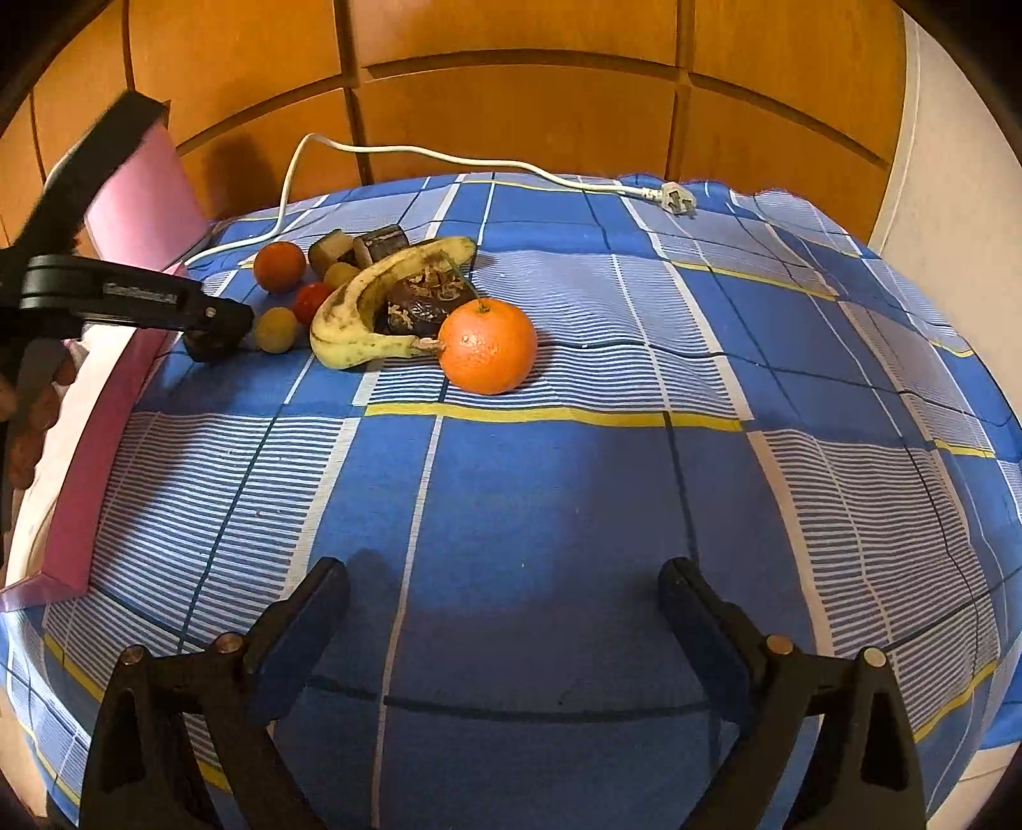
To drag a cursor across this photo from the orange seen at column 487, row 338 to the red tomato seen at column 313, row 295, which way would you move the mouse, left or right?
left
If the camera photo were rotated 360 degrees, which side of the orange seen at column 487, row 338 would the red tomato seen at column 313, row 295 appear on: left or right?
left
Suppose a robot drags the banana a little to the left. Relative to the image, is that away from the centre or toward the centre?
away from the centre
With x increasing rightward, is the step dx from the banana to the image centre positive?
yes
